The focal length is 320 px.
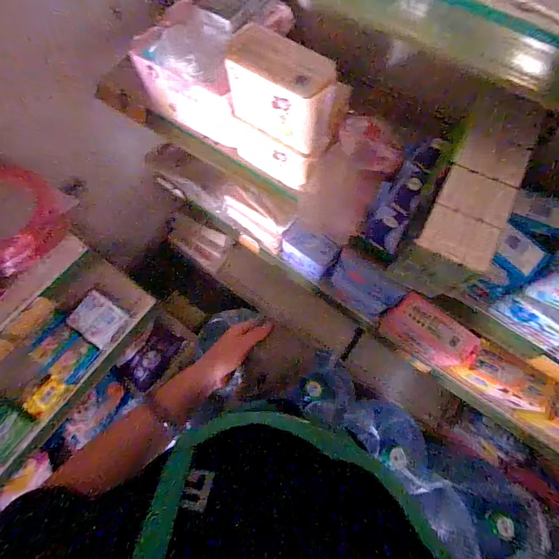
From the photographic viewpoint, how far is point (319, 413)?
38.52 inches

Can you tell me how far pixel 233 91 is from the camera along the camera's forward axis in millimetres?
540

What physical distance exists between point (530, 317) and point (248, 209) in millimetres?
704

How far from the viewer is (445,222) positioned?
326mm

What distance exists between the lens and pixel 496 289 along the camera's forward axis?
20.50 inches

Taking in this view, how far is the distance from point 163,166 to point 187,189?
11.2 centimetres

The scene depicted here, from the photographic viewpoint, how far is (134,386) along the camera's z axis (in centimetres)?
120.4

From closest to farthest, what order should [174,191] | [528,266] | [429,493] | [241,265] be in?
[528,266] → [429,493] → [174,191] → [241,265]

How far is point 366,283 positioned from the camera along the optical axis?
2.899 ft

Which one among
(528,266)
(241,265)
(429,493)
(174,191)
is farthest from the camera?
(241,265)

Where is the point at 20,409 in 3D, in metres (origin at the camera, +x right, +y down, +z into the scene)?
(-0.704, 0.354, 0.871)

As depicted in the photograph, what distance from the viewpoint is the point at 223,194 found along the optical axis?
99.4 centimetres

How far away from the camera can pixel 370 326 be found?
995 mm

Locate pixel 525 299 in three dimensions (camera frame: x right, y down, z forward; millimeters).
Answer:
(390, 31, 507)

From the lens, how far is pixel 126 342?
3.883 feet

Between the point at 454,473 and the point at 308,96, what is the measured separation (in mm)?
1023

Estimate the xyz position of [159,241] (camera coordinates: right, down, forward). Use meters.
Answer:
(-0.464, -0.146, 1.234)

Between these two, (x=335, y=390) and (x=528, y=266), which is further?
(x=335, y=390)

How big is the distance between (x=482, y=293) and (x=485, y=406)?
20.76 inches

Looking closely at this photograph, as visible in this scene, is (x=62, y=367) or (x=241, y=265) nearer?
(x=62, y=367)

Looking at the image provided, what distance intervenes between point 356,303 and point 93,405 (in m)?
0.962

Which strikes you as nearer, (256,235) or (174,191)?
(256,235)

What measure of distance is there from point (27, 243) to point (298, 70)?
0.527m
